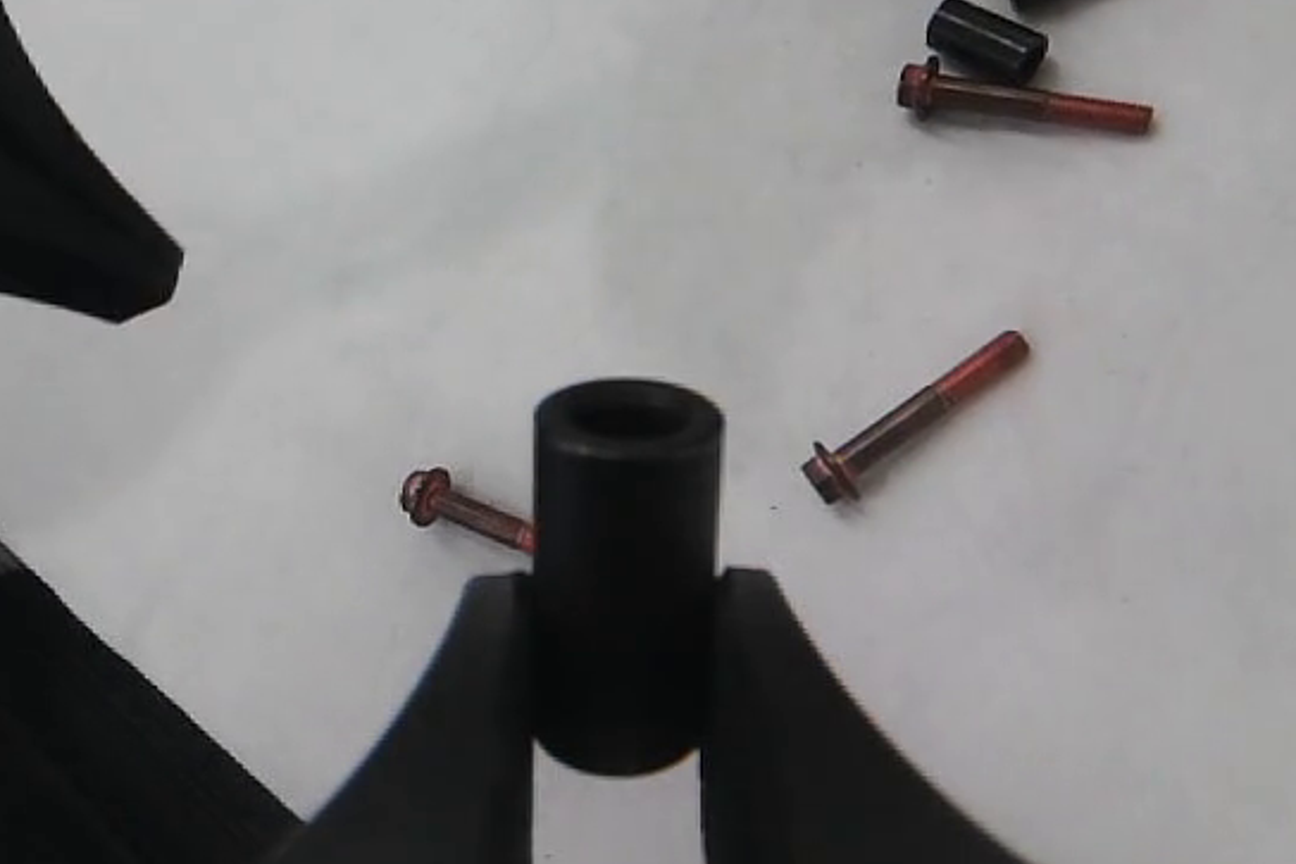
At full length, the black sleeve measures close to 4 cm.
